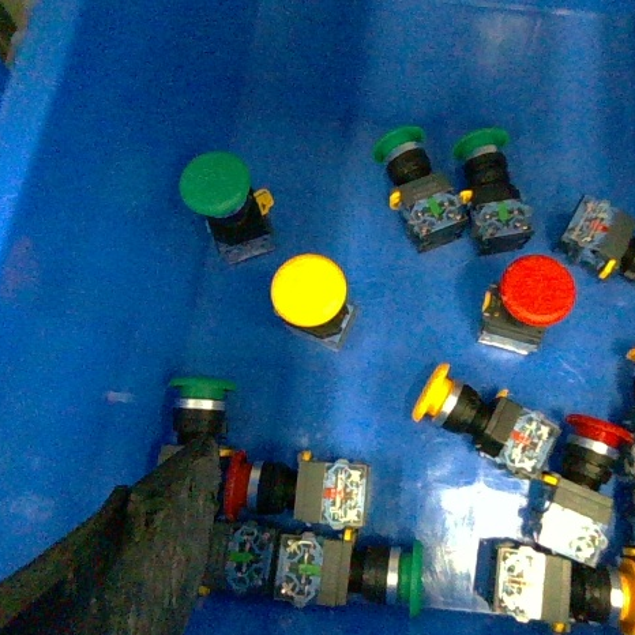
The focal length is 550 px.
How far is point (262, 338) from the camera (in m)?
0.339
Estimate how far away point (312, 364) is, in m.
0.336
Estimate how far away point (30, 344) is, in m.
0.191
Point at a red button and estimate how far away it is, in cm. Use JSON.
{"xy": [537, 289], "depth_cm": 27.5}
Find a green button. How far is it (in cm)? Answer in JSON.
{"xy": [214, 184], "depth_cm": 28.5}
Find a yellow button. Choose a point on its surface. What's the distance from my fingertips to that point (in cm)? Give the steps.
Where the fingertips would meet: at (435, 449), depth ≈ 10.2 cm
Yellow button: at (310, 289), depth ≈ 27.2 cm
Ahead = object depth - fingertip depth = 27.2 - 10.2 = 17.0 cm
Right of the fingertips ≈ -4.8 cm
Down from the fingertips ≈ -4.4 cm
Total distance = √(ahead² + right² + down²) = √(17.0² + (-4.8)² + (-4.4)²) = 18.2 cm
